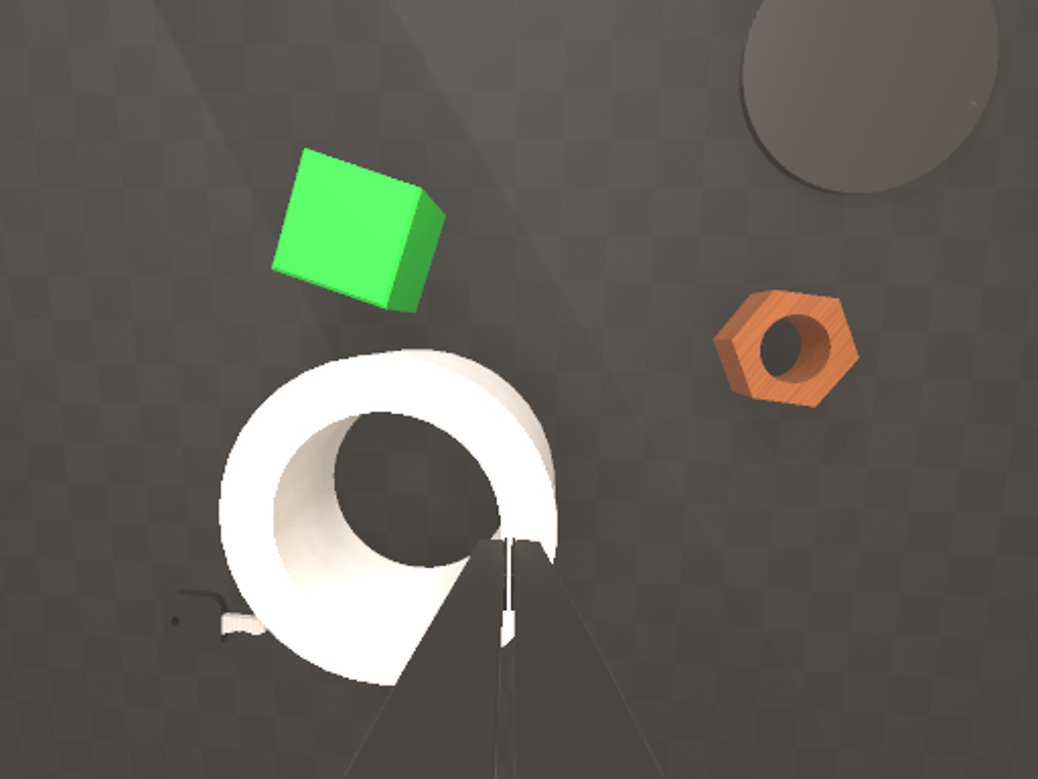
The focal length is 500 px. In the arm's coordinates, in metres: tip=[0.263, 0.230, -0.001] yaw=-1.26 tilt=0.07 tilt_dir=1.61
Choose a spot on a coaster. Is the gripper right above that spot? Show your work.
Coaster: at (866, 88)
Where the gripper would land: (520, 486)
Gap right in the picture ≈ 0.120 m
Gap up in the picture ≈ 0.139 m
Picture right, in the arm's axes = (cos(yaw), sin(yaw)) = (cos(-1.26), sin(-1.26)) = (0.306, -0.952)
Picture up, in the arm's axes = (-sin(yaw), cos(yaw)) = (0.952, 0.306)
Move = gap right · picture right + gap up · picture up = 0.120 · (0.306, -0.952) + 0.139 · (0.952, 0.306) = (0.169, -0.072) m
Target = tip + move = (0.263, 0.230) + (0.169, -0.072) = (0.432, 0.158) m
Length of the move = √(0.169² + (-0.072)²) = 0.184 m
Lined up (within 0.02 m)? 0.184 ≥ 0.02, so no
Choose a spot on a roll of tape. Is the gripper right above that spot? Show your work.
Roll of tape: at (311, 534)
Where the gripper would land: (520, 486)
Gap right in the picture ≈ -0.079 m
Gap up in the picture ≈ -0.028 m
Picture right, in the arm's axes = (cos(yaw), sin(yaw)) = (cos(-1.26), sin(-1.26)) = (0.306, -0.952)
Picture up, in the arm's axes = (-sin(yaw), cos(yaw)) = (0.952, 0.306)
Move = gap right · picture right + gap up · picture up = -0.079 · (0.306, -0.952) + (-0.028) · (0.952, 0.306) = (-0.051, 0.067) m
Target = tip + move = (0.263, 0.230) + (-0.051, 0.067) = (0.212, 0.297) m
Length of the move = √((-0.051)² + 0.067²) = 0.084 m
Lined up (within 0.02 m)? 0.084 ≥ 0.02, so no
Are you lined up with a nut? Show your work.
Nut: at (816, 347)
Where the gripper would land: (520, 486)
Gap right in the picture ≈ 0.107 m
Gap up in the picture ≈ 0.045 m
Picture right, in the arm's axes = (cos(yaw), sin(yaw)) = (cos(-1.26), sin(-1.26)) = (0.306, -0.952)
Picture up, in the arm's axes = (-sin(yaw), cos(yaw)) = (0.952, 0.306)
Move = gap right · picture right + gap up · picture up = 0.107 · (0.306, -0.952) + 0.045 · (0.952, 0.306) = (0.076, -0.088) m
Target = tip + move = (0.263, 0.230) + (0.076, -0.088) = (0.339, 0.142) m
Length of the move = √(0.076² + (-0.088)²) = 0.116 m
Lined up (within 0.02 m)? 0.116 ≥ 0.02, so no
